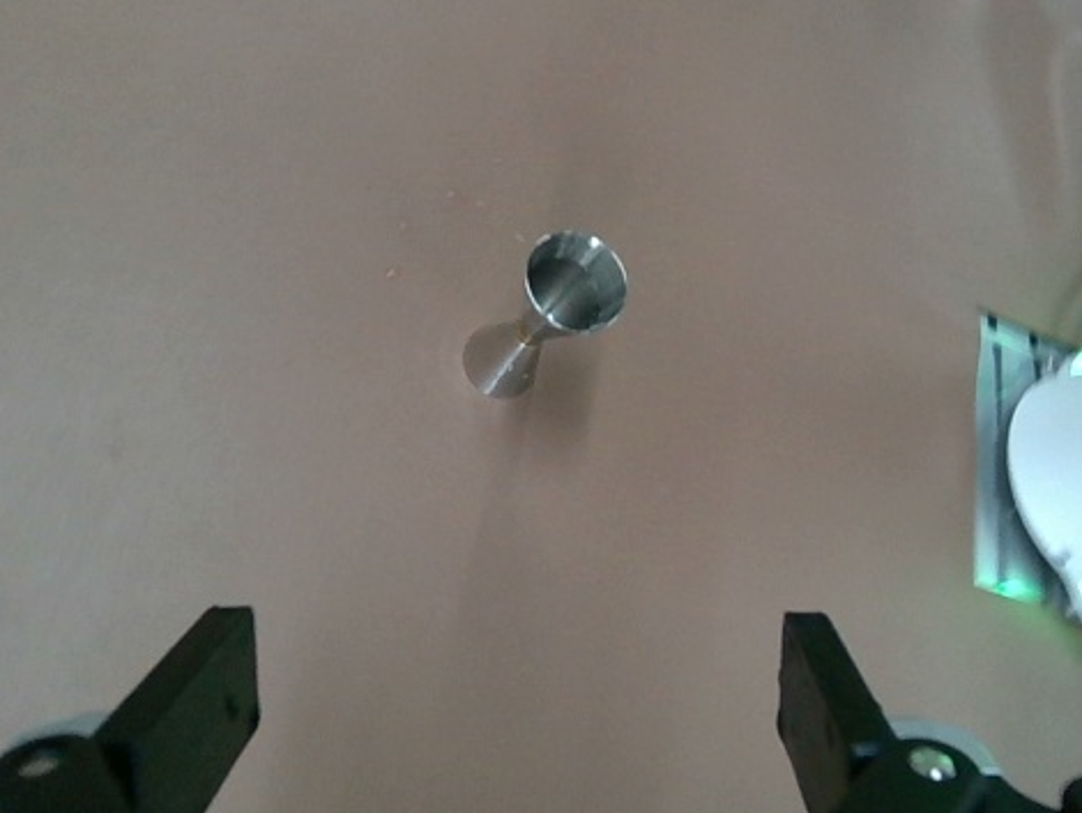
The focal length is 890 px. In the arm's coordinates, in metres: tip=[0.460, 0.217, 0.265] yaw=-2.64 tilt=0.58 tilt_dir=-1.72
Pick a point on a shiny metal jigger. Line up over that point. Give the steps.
Shiny metal jigger: pixel (574, 272)
Where the gripper would land: (340, 629)
Error right in the picture ≈ 0.090 m
Error up in the picture ≈ 0.160 m
Picture right, in the arm's axes = (cos(yaw), sin(yaw)) = (cos(-2.64), sin(-2.64)) = (-0.877, -0.481)
Picture up, in the arm's axes = (-sin(yaw), cos(yaw)) = (0.481, -0.877)
Move = error right × picture right + error up × picture up = 0.090 × (-0.877, -0.481) + 0.160 × (0.481, -0.877) = (-0.002, -0.184) m
Target = tip + move = (0.460, 0.217) + (-0.002, -0.184) = (0.458, 0.033) m
Length of the move = √((-0.002)² + (-0.184)²) = 0.184 m
Lined up before the move (within 0.02 m)? 0.184 ≥ 0.02, so no
